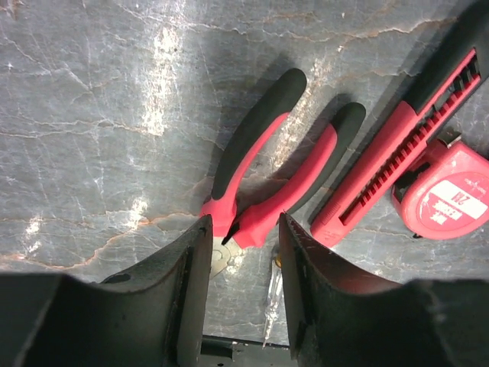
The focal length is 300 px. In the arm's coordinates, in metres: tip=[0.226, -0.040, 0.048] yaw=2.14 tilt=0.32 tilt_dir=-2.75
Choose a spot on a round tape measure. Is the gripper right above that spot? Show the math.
Round tape measure: at (450, 199)
Spot straight below the gripper: (241, 181)
Gap right in the image ≈ 0.120 m
Gap up in the image ≈ -0.003 m
Image right, in the arm's axes = (cos(yaw), sin(yaw)) = (cos(2.14), sin(2.14)) = (-0.539, 0.842)
Image up, in the arm's axes = (-sin(yaw), cos(yaw)) = (-0.842, -0.539)
Move = gap right × image right + gap up × image up = 0.120 × (-0.539, 0.842) + (-0.003) × (-0.842, -0.539) = (-0.062, 0.103) m
Goal = tip + move = (0.226, -0.040) + (-0.062, 0.103) = (0.164, 0.063) m
Distance to move = √((-0.062)² + 0.103²) = 0.120 m
Lined up (within 0.02 m)? 0.120 ≥ 0.02, so no
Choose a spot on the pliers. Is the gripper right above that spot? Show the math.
Pliers: at (305, 172)
Spot straight below the gripper: (241, 181)
Gap right in the image ≈ 0.035 m
Gap up in the image ≈ 0.012 m
Image right, in the arm's axes = (cos(yaw), sin(yaw)) = (cos(2.14), sin(2.14)) = (-0.539, 0.842)
Image up, in the arm's axes = (-sin(yaw), cos(yaw)) = (-0.842, -0.539)
Move = gap right × image right + gap up × image up = 0.035 × (-0.539, 0.842) + 0.012 × (-0.842, -0.539) = (-0.029, 0.023) m
Goal = tip + move = (0.226, -0.040) + (-0.029, 0.023) = (0.197, -0.017) m
Distance to move = √((-0.029)² + 0.023²) = 0.037 m
Lined up (within 0.02 m)? 0.037 ≥ 0.02, so no
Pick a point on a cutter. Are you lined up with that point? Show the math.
Cutter: at (398, 153)
Spot straight below the gripper: (241, 181)
Gap right in the image ≈ 0.088 m
Gap up in the image ≈ 0.022 m
Image right, in the arm's axes = (cos(yaw), sin(yaw)) = (cos(2.14), sin(2.14)) = (-0.539, 0.842)
Image up, in the arm's axes = (-sin(yaw), cos(yaw)) = (-0.842, -0.539)
Move = gap right × image right + gap up × image up = 0.088 × (-0.539, 0.842) + 0.022 × (-0.842, -0.539) = (-0.066, 0.062) m
Goal = tip + move = (0.226, -0.040) + (-0.066, 0.062) = (0.160, 0.022) m
Distance to move = √((-0.066)² + 0.062²) = 0.091 m
Lined up (within 0.02 m)? 0.091 ≥ 0.02, so no
